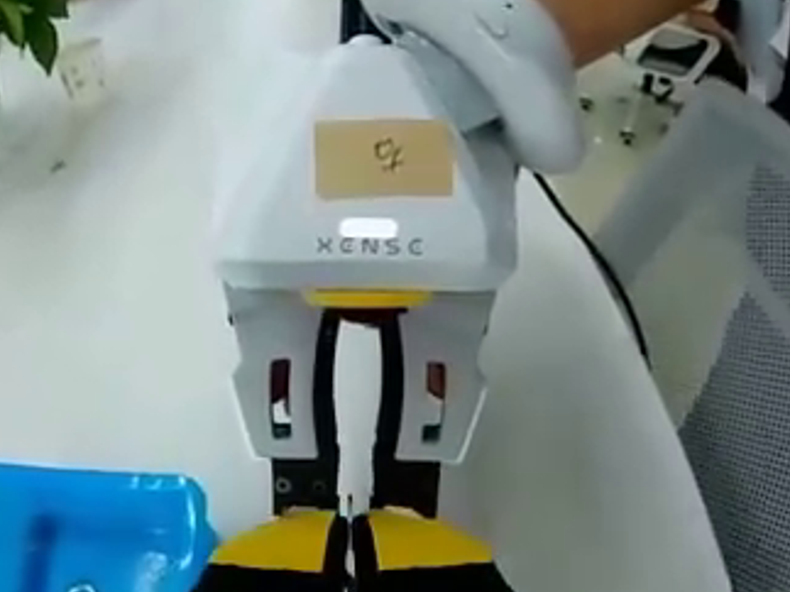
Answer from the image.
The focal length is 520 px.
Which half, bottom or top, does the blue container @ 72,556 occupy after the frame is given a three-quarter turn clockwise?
bottom
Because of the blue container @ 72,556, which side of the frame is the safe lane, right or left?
right
